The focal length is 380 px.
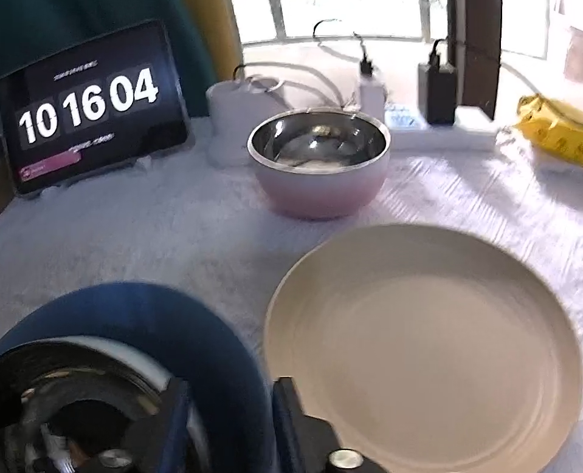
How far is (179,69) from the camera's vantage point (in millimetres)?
426

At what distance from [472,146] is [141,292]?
1.266ft

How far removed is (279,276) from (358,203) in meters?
0.084

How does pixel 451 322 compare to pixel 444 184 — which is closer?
pixel 451 322

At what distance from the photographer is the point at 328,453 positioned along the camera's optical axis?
76 mm

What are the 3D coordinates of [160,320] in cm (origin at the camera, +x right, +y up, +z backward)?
(-6.5, -4.1, -17.4)

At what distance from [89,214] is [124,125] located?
12.0 centimetres

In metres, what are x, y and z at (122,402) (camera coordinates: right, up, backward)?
(-0.063, -0.063, -0.121)

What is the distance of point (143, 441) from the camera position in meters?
0.074

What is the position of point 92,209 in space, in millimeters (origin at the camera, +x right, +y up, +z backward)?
(-217, 36, -370)

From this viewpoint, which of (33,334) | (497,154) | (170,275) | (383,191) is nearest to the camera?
(33,334)

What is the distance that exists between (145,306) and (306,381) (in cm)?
9.4

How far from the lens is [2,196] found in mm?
392

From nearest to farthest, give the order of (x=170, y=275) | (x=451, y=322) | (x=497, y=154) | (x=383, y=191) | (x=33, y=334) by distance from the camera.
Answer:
(x=33, y=334)
(x=451, y=322)
(x=170, y=275)
(x=383, y=191)
(x=497, y=154)

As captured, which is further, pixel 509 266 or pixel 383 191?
pixel 383 191

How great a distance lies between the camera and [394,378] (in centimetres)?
19.7

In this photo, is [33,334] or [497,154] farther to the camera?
[497,154]

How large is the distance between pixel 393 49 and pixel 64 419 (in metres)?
1.942

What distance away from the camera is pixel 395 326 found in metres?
0.224

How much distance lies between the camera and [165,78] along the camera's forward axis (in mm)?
404

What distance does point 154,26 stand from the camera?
38.6 cm

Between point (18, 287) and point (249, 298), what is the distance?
0.232 m

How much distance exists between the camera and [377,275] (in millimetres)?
252
